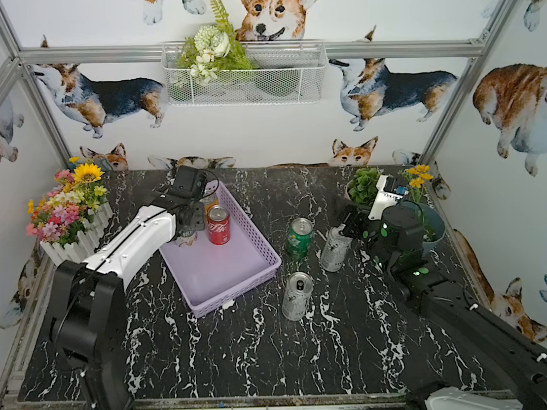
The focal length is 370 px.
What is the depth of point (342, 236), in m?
0.904
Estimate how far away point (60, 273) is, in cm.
49.2
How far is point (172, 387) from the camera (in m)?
0.816
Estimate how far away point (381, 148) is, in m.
1.229
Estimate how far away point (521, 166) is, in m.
0.867
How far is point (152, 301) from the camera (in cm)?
94.5
